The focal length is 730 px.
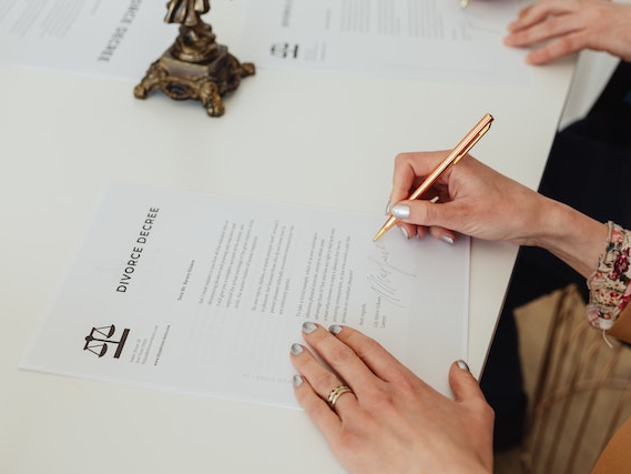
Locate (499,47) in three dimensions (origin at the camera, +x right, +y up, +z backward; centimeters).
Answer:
(29, 30, -116)

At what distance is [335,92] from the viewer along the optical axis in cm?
108

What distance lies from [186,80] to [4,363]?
48 cm

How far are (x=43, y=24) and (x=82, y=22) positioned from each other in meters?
0.06

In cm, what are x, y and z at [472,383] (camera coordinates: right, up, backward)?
(15, -14, -71)

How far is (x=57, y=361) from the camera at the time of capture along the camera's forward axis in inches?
28.5

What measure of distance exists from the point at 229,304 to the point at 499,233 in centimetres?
32

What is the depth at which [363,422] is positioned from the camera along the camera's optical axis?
2.20 ft

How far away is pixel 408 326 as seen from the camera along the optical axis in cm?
77

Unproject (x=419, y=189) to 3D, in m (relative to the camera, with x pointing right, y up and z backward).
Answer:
(0.12, 0.06, -0.85)

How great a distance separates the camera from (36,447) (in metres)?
0.66

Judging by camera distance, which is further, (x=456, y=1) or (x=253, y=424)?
(x=456, y=1)

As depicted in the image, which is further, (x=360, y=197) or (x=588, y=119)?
(x=588, y=119)

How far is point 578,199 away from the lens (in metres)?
1.29

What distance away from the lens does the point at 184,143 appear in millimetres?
983

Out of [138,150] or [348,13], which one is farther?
[348,13]

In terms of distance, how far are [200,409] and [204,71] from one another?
20.5 inches

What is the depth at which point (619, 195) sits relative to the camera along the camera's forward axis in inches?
49.9

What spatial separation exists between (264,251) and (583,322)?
1109 millimetres

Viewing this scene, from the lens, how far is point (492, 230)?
848 mm

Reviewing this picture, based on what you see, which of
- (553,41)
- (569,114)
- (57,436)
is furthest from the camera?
(569,114)

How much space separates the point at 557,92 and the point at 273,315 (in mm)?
597

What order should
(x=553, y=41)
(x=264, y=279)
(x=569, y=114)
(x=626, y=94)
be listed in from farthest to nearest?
(x=569, y=114) > (x=626, y=94) > (x=553, y=41) > (x=264, y=279)
